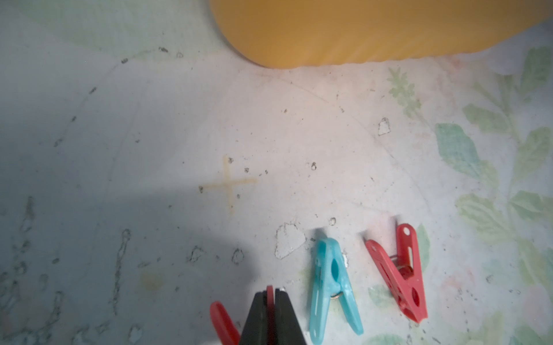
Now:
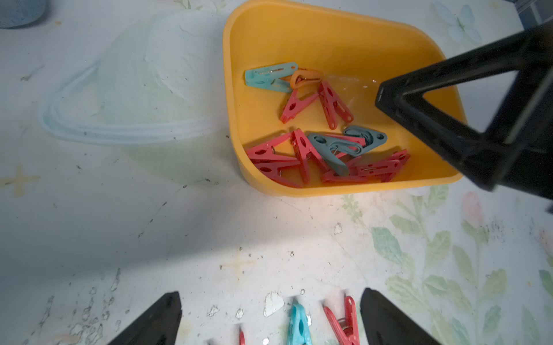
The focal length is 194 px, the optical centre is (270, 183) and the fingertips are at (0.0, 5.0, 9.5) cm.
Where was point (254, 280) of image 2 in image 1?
[256, 207]
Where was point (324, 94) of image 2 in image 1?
out of view
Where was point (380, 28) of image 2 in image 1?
out of view
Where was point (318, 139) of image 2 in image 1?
out of view
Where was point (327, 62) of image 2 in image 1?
out of view
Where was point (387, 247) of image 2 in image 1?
[458, 154]
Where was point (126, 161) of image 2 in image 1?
[14, 19]
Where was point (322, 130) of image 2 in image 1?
out of view
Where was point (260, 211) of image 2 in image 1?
[258, 101]
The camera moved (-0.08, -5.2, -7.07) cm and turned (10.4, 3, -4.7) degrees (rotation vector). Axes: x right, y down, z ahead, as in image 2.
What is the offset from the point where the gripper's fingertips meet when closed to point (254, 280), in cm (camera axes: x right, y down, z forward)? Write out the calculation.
In image 1: (256, 207)
Lens distortion: small, but non-square pixels can throw off triangulation
Estimated depth ≈ 18.2 cm
Right of the camera ≈ -1.5 cm
Down from the camera ≈ 8.5 cm
From the fingertips = (right, down, depth) − fingertips = (-1.5, 8.5, 18.2) − (0.0, 5.0, 9.5) = (-1.5, 3.5, 8.7) cm
Would closing now pinch that exact spot? no
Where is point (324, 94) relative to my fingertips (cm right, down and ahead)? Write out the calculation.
In image 1: out of view, so can't triangulate
Estimated depth ≈ 23.4 cm
Right of the camera ≈ 6.5 cm
Down from the camera ≈ -10.1 cm
From the fingertips = (right, down, depth) − fingertips = (6.5, -10.1, 23.4) − (0.0, 5.0, 9.5) = (6.5, -15.1, 13.9) cm
Would closing now pinch that exact spot? no
